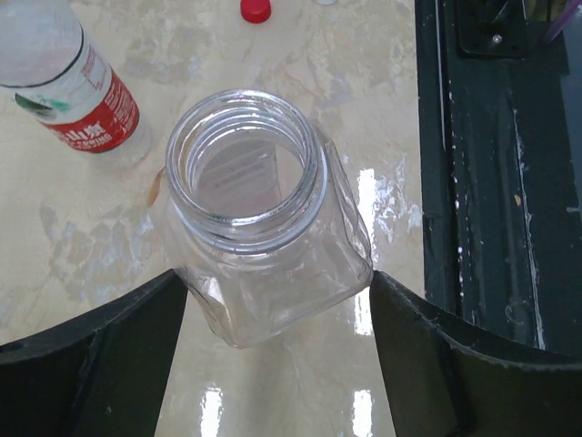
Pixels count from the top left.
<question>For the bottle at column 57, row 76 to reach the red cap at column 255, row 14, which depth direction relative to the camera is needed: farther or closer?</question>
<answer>farther</answer>
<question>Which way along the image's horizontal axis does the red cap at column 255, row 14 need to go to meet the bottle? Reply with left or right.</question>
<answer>left</answer>
